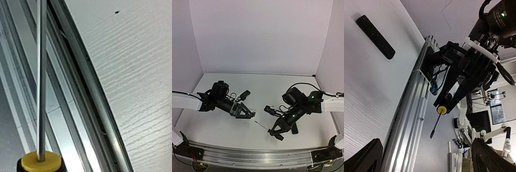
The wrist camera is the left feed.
The spot at pixel column 168, row 160 — depth? 212 millimeters.
Measure how much further back the spot at pixel column 12, row 18 is relative to the spot at pixel column 156, row 53. 73 millimeters.
Camera-to-spot at pixel column 106, row 8 range? 242 millimeters.
I'd like the distance from the camera to the spot at pixel column 123, row 92. 234 millimeters.
Give the depth of the spot at pixel column 108, row 142 relative to the camera. 240 millimeters.
